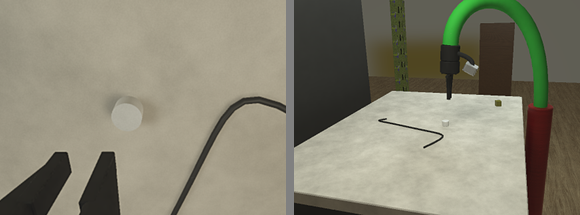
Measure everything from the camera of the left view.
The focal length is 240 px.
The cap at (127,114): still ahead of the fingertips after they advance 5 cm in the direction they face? yes
